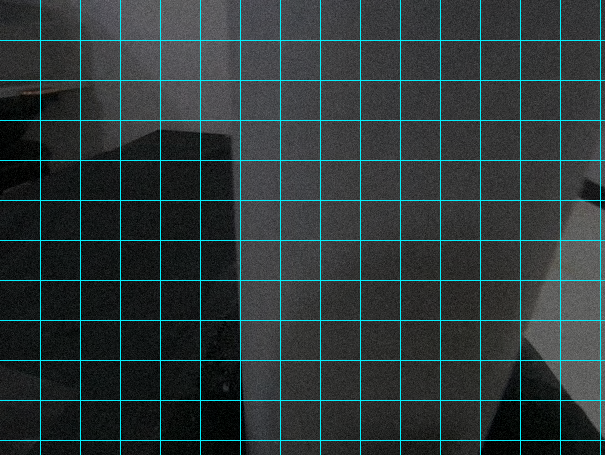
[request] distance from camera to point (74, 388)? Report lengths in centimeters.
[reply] 20.8cm
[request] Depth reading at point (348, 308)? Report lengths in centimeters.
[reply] 5.4cm
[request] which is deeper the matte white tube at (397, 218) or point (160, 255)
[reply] point (160, 255)
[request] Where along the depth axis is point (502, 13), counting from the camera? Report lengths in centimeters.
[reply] 3.9cm
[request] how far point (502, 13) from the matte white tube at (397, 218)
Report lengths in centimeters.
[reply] 2.5cm
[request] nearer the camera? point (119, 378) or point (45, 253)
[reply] point (119, 378)
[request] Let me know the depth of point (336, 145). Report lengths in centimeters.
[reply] 4.7cm
